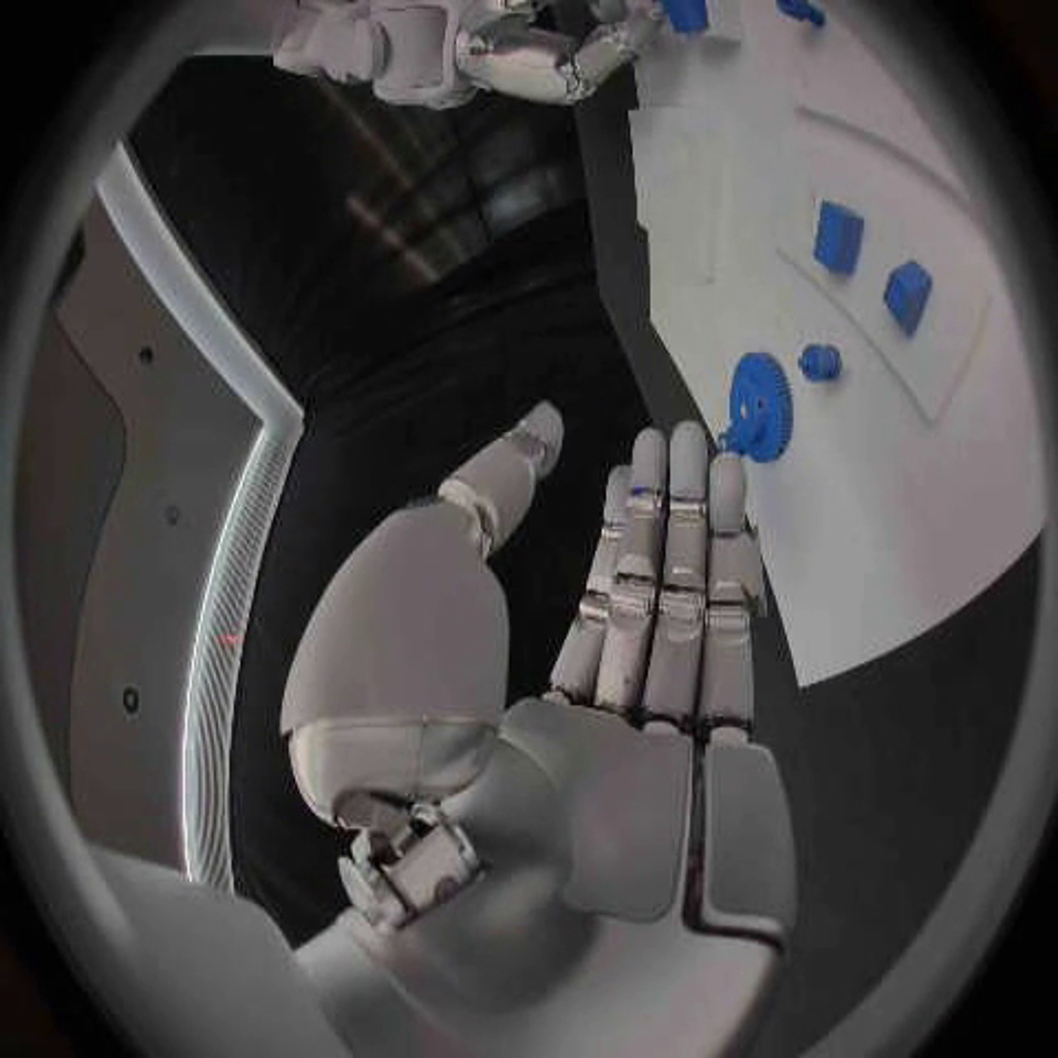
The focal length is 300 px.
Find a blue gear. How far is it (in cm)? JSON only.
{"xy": [757, 404], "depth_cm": 14.9}
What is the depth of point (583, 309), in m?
1.014
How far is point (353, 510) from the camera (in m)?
1.026
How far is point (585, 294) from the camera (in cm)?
104.5
